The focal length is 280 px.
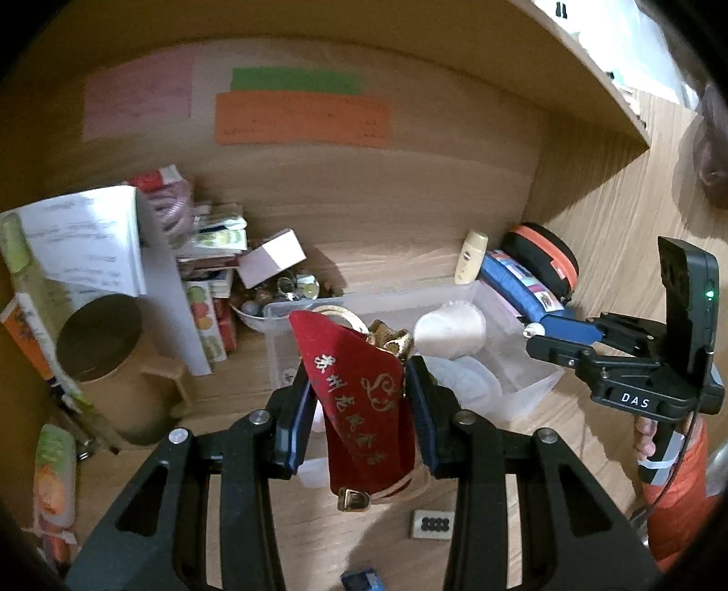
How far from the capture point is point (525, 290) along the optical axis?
0.371 m

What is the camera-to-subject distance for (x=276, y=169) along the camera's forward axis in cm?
28.8

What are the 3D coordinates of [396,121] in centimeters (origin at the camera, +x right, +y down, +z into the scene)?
(4.1, -21.8, 30.1)

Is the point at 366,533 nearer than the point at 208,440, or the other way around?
the point at 208,440

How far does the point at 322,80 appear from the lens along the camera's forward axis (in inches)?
9.52

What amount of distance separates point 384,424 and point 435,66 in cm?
39.1

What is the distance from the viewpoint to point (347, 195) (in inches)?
13.43

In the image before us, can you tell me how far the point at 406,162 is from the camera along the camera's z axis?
0.341m

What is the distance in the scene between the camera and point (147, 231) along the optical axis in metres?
0.149

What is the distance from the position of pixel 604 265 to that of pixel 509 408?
0.312 metres

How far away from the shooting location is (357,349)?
10.5 cm

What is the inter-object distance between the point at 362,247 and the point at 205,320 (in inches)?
9.29

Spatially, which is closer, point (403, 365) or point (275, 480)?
point (403, 365)

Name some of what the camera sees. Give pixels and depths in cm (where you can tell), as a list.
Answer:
- clear plastic bin (533,387)
- tan mug (114,364)
- red velvet pouch (364,400): 9.9 cm

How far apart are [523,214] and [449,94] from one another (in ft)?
0.947

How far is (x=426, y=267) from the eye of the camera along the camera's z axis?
0.462 metres

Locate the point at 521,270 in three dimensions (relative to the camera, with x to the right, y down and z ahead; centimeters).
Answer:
(25.7, -4.0, 40.6)

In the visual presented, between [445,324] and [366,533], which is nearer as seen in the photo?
[366,533]
